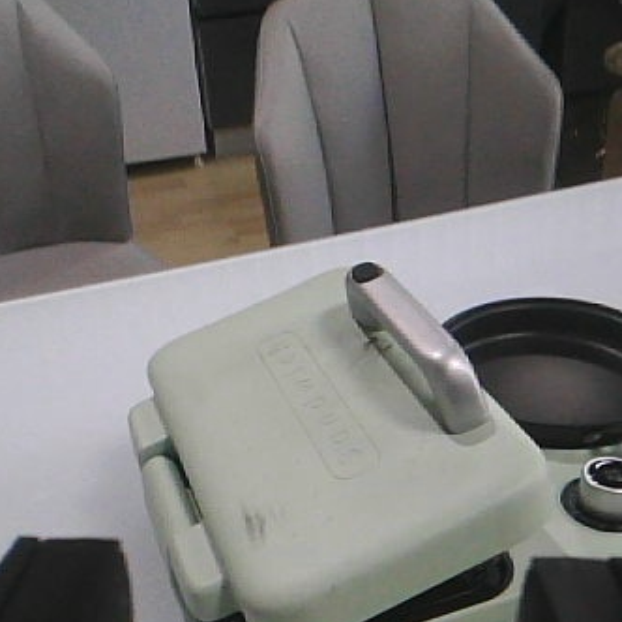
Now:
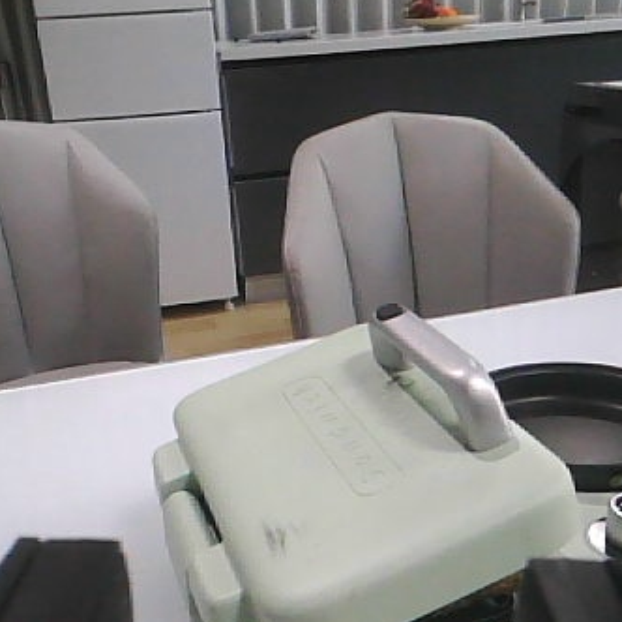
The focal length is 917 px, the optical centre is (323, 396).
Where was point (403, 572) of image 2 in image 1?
[381, 566]
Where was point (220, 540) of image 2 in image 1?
[200, 518]
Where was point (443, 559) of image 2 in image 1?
[420, 551]
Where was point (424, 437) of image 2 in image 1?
[401, 413]
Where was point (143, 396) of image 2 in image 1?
[114, 315]
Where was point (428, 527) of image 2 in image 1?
[405, 519]
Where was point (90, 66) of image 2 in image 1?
out of view
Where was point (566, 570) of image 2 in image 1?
on the gripper
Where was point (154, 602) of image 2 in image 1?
[136, 556]
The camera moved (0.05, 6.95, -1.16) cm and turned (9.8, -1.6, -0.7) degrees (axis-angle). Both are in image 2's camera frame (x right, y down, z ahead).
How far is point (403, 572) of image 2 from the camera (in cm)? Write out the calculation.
In image 1: (381, 566)
Lens distortion: small
Corrected for the turn = (381, 566) rotated by (-9.8, 1.6, 0.7) degrees = (407, 737)
Disparity in y = 737 - 572 = 165 px
Pixels from centre = 737 - 396 = 341 px
Depth = (focal length * move down - pixels from centre * move ahead) / disparity = (917 * 6.95 - 341 * (-1.16)) / 165 = (6373.15 - (-395.56)) / 165 = 6768.71 / 165 = 41.0 cm
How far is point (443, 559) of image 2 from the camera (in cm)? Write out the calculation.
In image 1: (420, 551)
Lens distortion: small
Corrected for the turn = (420, 551) rotated by (-9.8, 1.6, 0.7) degrees = (448, 721)
Disparity in y = 721 - 559 = 162 px
Pixels from centre = 721 - 396 = 325 px
Depth = (focal length * move down - pixels from centre * move ahead) / disparity = (917 * 6.95 - 325 * (-1.16)) / 162 = (6373.15 - (-377)) / 162 = 6750.15 / 162 = 41.7 cm
